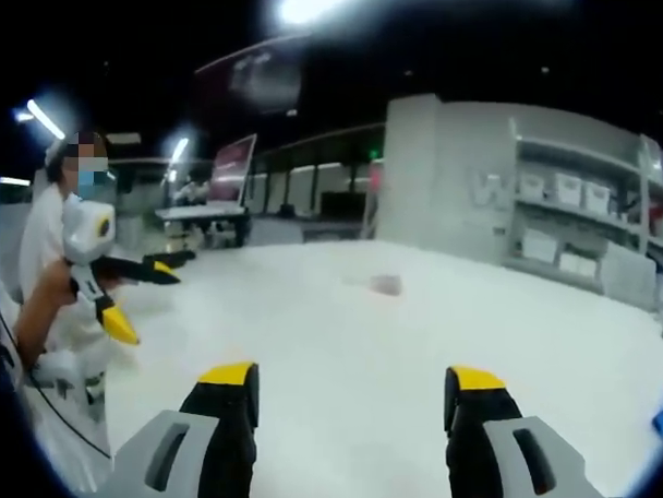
Tell me whether the surface at (405, 194) is closer to the camera than the surface at (239, 351). Reply YES or NO. -> NO
Please verify whether the lens is less than 3.7 centimetres from the surface at (479, 396). Reply YES or NO. -> NO
how far the surface at (239, 351) from the surface at (449, 321)
Tell me briefly. -> Best guess: 31.1 centimetres.
